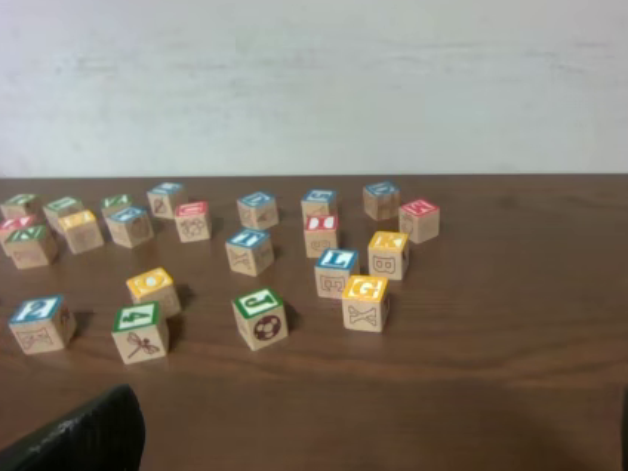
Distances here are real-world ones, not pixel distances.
Between pixel (x=388, y=396) and pixel (x=218, y=132), the distance is 17.3 inches.
The actual distance between pixel (x=54, y=242) and pixel (x=547, y=33) is close to 22.0 inches.
Pixel (x=218, y=132) sits 25.0 inches from the camera.
The picture puts pixel (x=54, y=242) at a depth of 20.2 inches.
A string stretched from pixel (x=224, y=178) to pixel (x=403, y=57) would measure 10.9 inches.
Along the camera's viewing axis, pixel (x=403, y=57) is 21.3 inches out.
